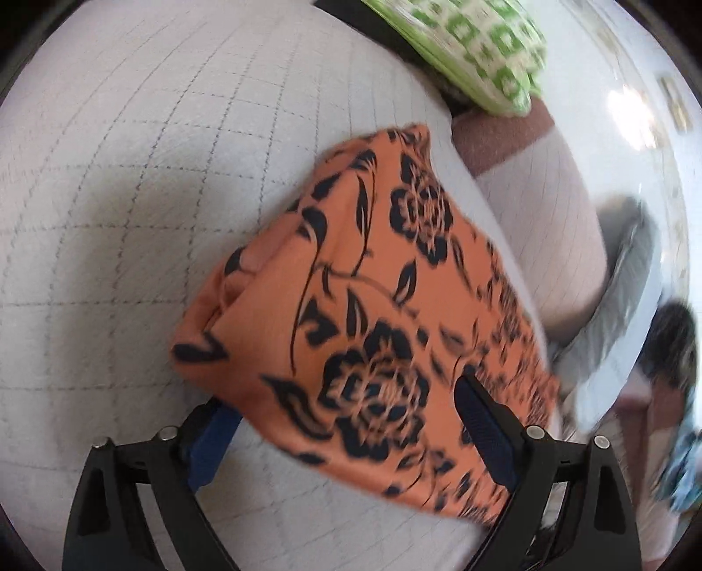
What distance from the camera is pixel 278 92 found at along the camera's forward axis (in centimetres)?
15.9

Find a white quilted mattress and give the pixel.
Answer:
(132, 176)

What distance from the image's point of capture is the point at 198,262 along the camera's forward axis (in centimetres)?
11.0

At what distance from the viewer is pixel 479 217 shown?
34.7cm

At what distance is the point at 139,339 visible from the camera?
87mm

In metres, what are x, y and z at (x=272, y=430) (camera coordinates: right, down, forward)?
(-0.029, 0.048, 0.090)

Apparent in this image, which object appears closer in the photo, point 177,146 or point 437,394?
point 177,146

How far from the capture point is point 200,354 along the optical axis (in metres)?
0.076

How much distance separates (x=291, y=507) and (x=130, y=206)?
171 millimetres

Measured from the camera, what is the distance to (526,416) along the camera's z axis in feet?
0.892

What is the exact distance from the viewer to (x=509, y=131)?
0.338 m

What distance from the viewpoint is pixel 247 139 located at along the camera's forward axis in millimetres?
137

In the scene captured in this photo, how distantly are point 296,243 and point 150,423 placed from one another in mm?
97

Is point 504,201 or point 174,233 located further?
point 504,201

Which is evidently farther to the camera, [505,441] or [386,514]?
[386,514]

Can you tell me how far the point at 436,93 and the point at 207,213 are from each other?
1.518 ft

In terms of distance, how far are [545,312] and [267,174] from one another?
60.9 cm

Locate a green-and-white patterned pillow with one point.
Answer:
[478, 48]

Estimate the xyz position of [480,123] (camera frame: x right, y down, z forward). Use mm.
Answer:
(228, -316, 359)
